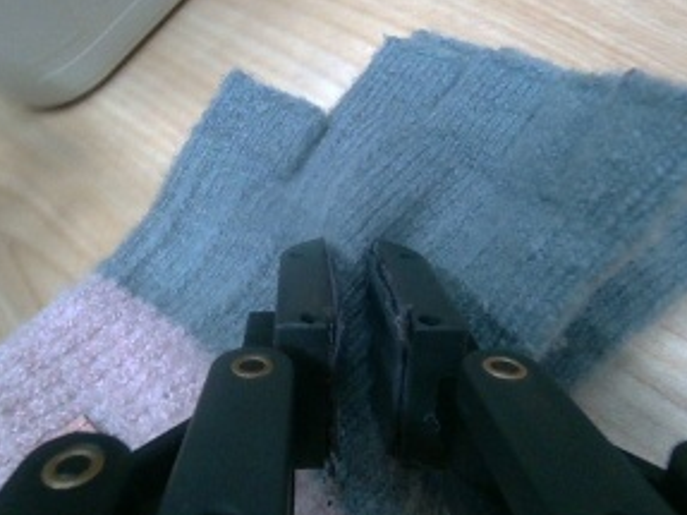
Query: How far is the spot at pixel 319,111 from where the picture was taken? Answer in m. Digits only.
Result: 0.124
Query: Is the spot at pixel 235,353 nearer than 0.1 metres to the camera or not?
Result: Yes
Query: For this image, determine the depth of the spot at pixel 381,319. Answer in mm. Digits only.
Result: 85
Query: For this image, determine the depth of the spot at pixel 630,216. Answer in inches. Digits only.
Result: 3.8
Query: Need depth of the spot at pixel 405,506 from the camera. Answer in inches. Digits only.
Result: 3.2
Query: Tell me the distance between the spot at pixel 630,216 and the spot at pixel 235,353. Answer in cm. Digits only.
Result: 7.4
